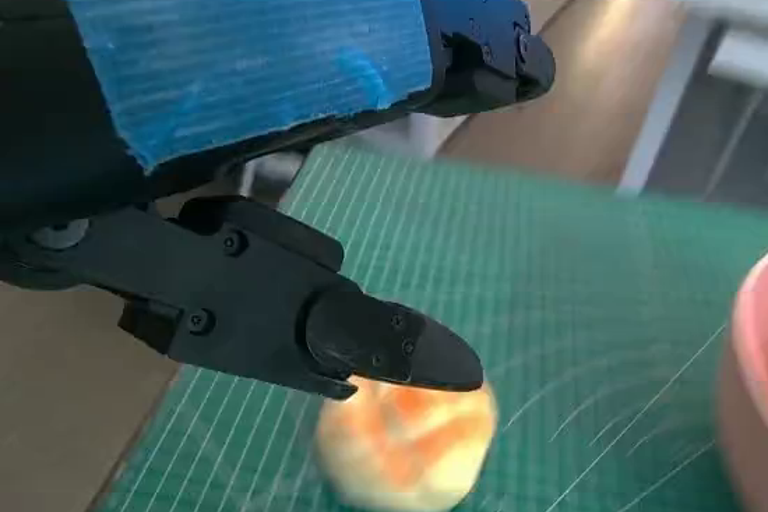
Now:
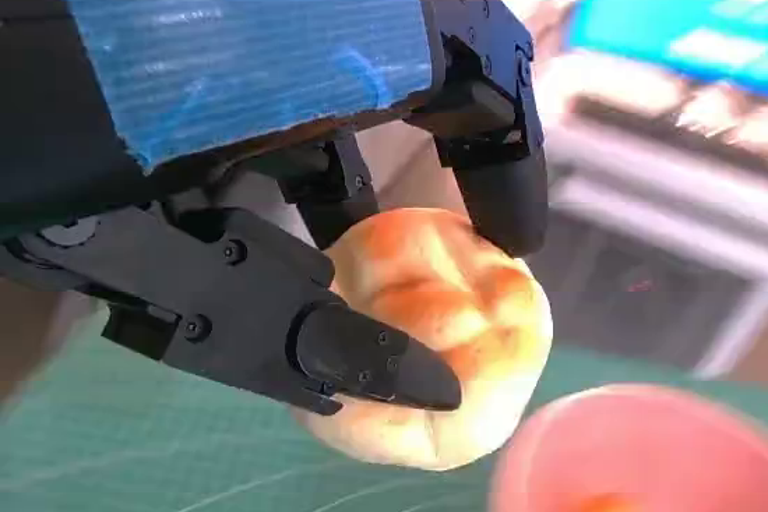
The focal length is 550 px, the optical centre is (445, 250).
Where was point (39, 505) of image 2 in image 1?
hidden
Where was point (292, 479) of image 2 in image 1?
[501, 331]
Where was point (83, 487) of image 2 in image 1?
hidden
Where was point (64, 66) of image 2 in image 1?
on the gripper
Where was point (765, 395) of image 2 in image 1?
out of view
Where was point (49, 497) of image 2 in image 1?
hidden
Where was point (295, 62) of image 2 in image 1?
on the gripper
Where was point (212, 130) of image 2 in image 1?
on the gripper
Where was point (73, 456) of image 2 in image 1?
hidden
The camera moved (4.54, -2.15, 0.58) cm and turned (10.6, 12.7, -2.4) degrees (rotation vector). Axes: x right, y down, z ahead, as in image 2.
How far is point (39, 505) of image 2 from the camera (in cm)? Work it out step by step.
Same point in image 1: hidden, so can't triangulate
Depth by eye ≈ 26.2 cm
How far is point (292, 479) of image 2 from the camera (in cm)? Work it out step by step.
Same point in image 1: (501, 331)
Lens distortion: small
Corrected for the turn = (501, 331) rotated by (-10.6, -12.7, 2.4) degrees = (372, 440)
Parallax in x = 372 − 292 = 80 px
Pixels from centre = 372 − 445 = -73 px
Depth = (focal length × move right − pixels from centre × move ahead) ÷ parallax = (550 × 4.54 − (-73) × 0.58) ÷ 80 = (2497 − (-42.34)) ÷ 80 = 2539.34 ÷ 80 = 31.7 cm
